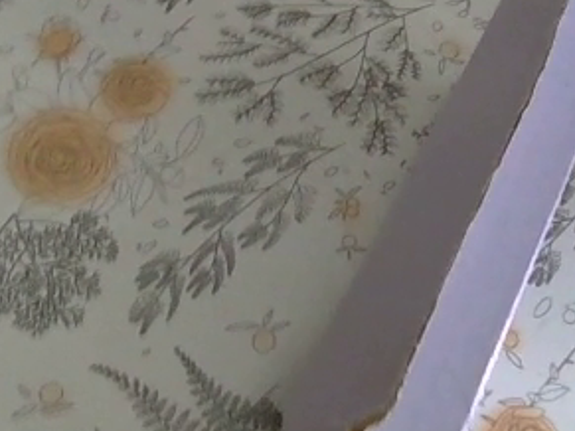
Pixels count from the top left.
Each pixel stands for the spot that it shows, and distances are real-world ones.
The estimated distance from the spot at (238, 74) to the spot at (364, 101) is 0.05 m.
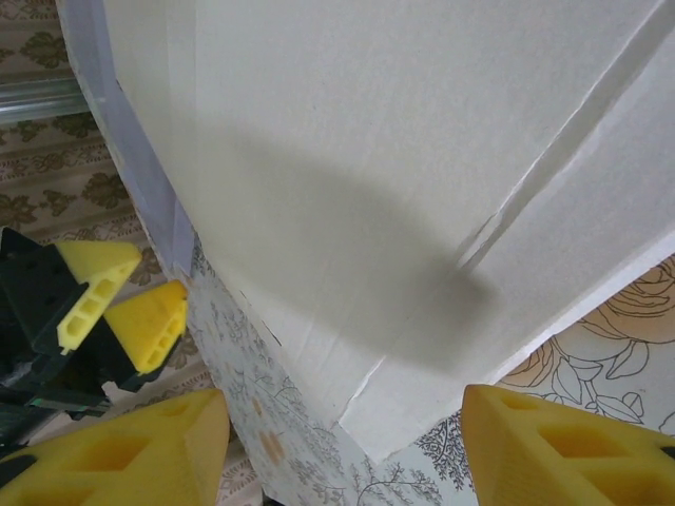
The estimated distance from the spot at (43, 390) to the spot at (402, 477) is 0.19 m.
